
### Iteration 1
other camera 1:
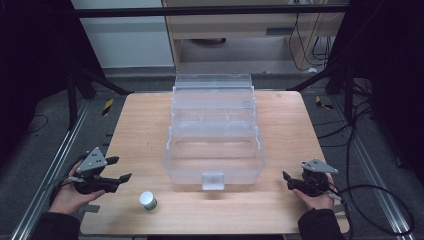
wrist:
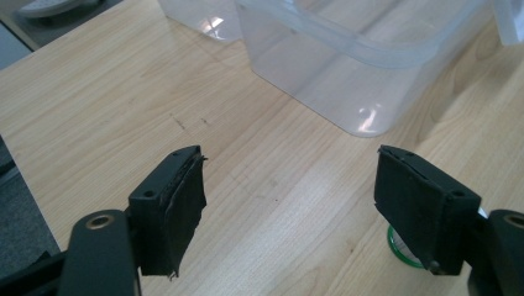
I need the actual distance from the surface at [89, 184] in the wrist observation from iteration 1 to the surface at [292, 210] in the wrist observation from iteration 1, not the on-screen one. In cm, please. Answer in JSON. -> {"result_cm": 18.8}
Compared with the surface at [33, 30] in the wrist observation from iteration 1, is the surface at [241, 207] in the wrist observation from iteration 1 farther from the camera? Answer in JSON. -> {"result": false}

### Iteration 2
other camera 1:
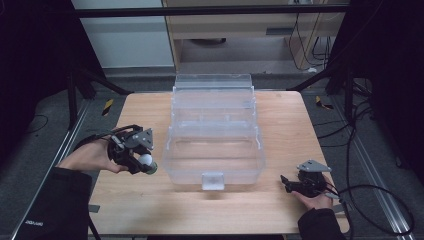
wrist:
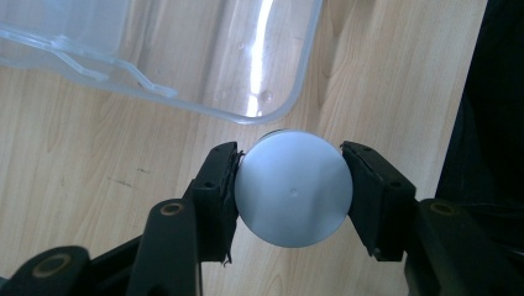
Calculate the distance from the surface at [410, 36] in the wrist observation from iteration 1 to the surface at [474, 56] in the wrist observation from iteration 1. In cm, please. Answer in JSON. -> {"result_cm": 6.6}
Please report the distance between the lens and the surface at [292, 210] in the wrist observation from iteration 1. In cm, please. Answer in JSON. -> {"result_cm": 21.4}
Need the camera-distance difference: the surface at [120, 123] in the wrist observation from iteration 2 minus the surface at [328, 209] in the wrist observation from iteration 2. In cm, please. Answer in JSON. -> {"result_cm": 20.0}
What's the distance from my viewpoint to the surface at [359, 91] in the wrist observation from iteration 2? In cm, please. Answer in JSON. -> {"result_cm": 26.1}
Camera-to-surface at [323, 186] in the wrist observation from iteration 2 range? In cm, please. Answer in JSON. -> {"result_cm": 8.8}
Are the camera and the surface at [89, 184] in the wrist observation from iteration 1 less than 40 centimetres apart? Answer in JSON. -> {"result": true}
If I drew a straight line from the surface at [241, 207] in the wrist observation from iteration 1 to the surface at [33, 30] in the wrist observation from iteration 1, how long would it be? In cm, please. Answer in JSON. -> {"result_cm": 169.6}
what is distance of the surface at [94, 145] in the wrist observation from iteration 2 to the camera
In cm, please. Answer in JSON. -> {"result_cm": 29.3}
